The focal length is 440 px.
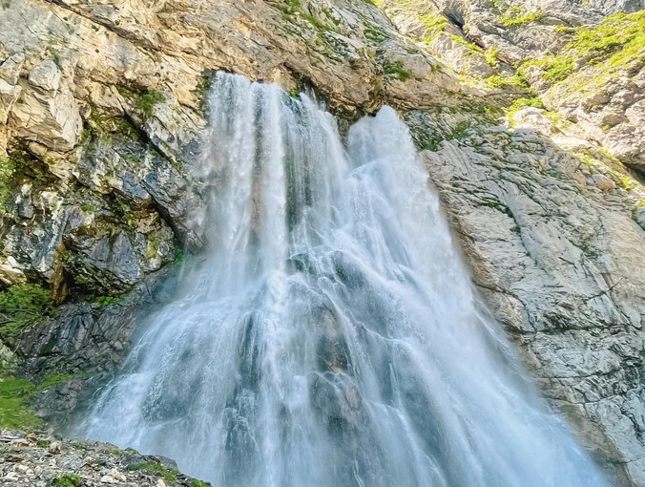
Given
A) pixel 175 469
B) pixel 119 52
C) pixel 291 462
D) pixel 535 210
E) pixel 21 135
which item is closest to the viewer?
pixel 175 469

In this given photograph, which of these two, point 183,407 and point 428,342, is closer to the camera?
point 183,407

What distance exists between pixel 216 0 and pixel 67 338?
1352cm

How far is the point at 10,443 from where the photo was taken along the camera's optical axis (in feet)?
20.8

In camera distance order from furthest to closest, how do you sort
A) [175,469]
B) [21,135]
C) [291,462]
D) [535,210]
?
1. [535,210]
2. [21,135]
3. [291,462]
4. [175,469]

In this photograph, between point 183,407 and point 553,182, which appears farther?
point 553,182

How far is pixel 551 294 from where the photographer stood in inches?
584

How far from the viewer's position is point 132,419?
1020 cm

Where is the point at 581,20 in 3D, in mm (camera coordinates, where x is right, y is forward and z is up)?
(15094, 26929, 13105)

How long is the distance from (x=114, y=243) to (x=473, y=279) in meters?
12.4

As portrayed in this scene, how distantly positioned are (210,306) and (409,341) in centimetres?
624

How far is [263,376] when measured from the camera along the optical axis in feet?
37.2

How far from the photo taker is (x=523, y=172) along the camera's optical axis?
60.3 feet

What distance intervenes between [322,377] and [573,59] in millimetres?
21921

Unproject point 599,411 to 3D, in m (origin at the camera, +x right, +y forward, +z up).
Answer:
(7.66, 12.60, -4.69)

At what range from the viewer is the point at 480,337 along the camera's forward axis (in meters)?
14.7

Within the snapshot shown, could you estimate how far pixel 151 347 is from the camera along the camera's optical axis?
39.3 ft

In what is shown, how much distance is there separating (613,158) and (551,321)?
363 inches

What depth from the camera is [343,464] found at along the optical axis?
33.0ft

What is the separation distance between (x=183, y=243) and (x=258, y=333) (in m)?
4.80

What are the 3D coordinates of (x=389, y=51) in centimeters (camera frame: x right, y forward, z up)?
(331, 2278, 984)

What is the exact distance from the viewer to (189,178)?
49.7 ft

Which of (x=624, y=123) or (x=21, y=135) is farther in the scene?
(x=624, y=123)
